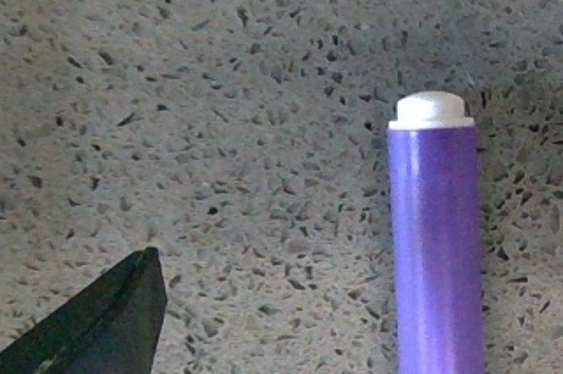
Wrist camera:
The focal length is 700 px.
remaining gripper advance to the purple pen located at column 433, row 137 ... 2.6 centimetres
